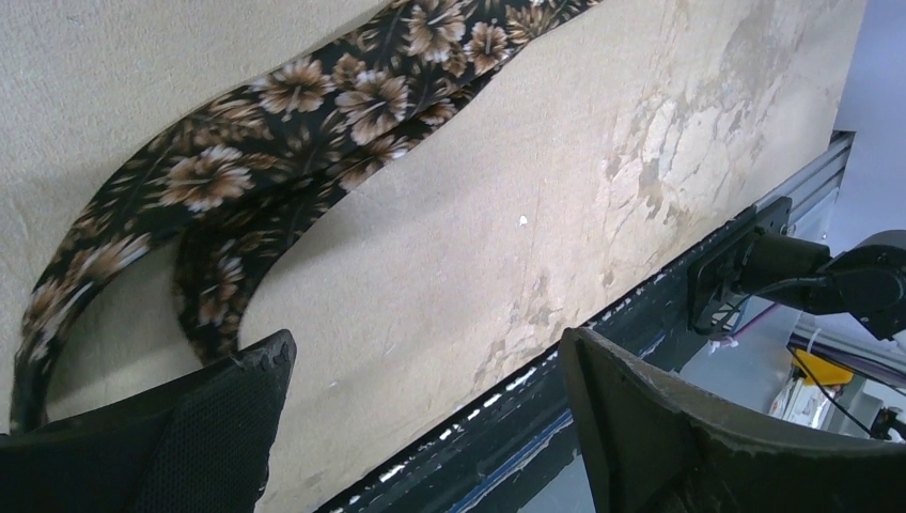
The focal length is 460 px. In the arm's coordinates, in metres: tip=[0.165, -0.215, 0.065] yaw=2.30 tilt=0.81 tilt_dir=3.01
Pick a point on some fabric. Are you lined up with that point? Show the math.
Fabric: pixel (234, 181)
Going straight down, the gripper lands at: (352, 283)
Offset right in the picture ≈ -0.042 m
Offset up in the picture ≈ 0.049 m
Picture right, in the arm's axes = (cos(yaw), sin(yaw)) = (cos(2.30), sin(2.30)) = (-0.666, 0.746)
Picture up, in the arm's axes = (-sin(yaw), cos(yaw)) = (-0.746, -0.666)
Move = offset right · picture right + offset up · picture up = -0.042 · (-0.666, 0.746) + 0.049 · (-0.746, -0.666) = (-0.009, -0.064) m
Goal = tip + move = (0.165, -0.215) + (-0.009, -0.064) = (0.156, -0.279) m
Length of the move = √((-0.009)² + (-0.064)²) = 0.065 m
Lined up (within 0.02 m)? 0.065 ≥ 0.02, so no
